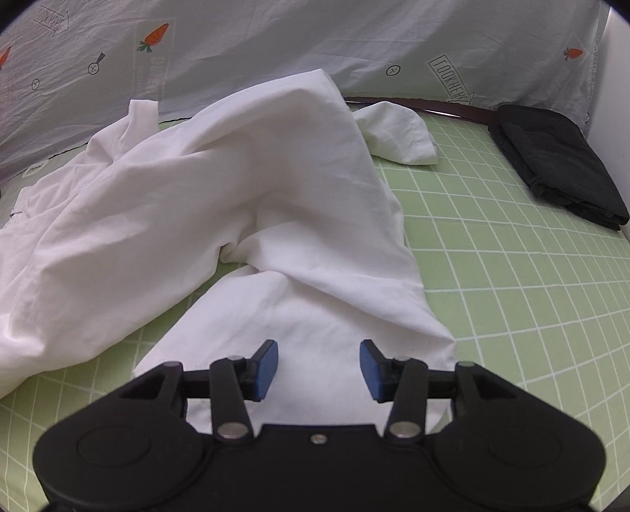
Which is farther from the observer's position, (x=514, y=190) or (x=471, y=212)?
(x=514, y=190)

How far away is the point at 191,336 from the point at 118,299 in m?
0.069

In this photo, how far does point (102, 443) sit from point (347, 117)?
0.690 ft

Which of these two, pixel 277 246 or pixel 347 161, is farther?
pixel 277 246

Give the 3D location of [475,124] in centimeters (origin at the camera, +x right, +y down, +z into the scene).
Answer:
(34.3, -33.2, 52.3)

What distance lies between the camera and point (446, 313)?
0.231m

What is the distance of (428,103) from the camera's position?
0.498 m

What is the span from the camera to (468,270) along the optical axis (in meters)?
0.263

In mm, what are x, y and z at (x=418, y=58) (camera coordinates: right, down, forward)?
(173, -384, 396)

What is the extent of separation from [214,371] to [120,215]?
0.426ft

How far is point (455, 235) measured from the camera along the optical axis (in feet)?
0.956

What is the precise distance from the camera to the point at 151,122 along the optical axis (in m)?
0.260

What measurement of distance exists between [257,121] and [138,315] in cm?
16.3

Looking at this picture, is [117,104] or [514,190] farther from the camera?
[117,104]

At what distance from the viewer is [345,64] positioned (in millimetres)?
424

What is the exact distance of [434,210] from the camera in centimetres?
31.5

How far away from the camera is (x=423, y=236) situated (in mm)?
287

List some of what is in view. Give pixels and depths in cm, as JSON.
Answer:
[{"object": "folded black garment", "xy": [558, 166], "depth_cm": 34.9}]
